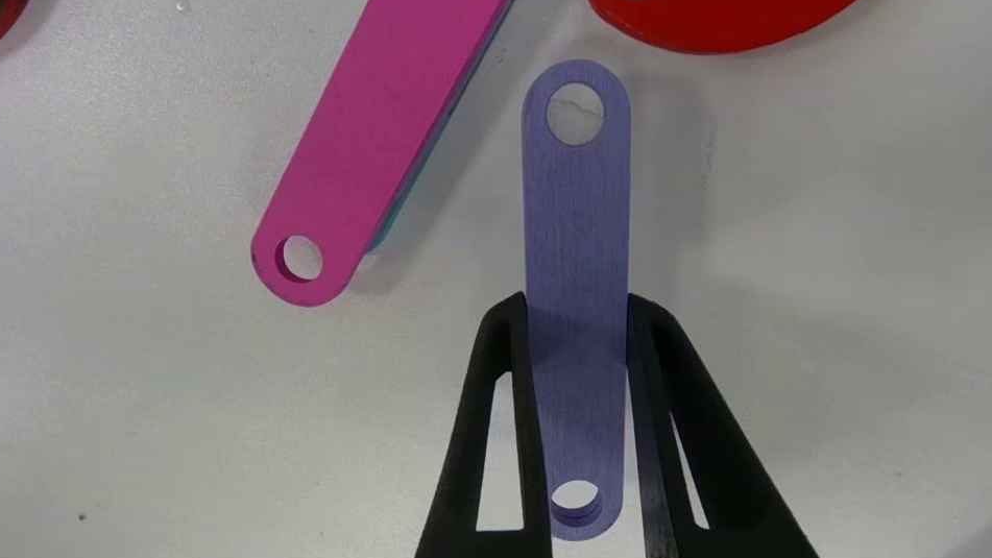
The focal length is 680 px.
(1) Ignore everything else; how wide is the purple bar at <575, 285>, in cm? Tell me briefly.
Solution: The breadth of the purple bar at <575, 285> is about 1.8 cm.
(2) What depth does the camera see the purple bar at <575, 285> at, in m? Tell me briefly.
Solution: The depth of the purple bar at <575, 285> is 0.119 m.
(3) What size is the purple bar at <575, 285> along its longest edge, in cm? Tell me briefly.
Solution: The longest visible dimension of the purple bar at <575, 285> is 9.1 cm.
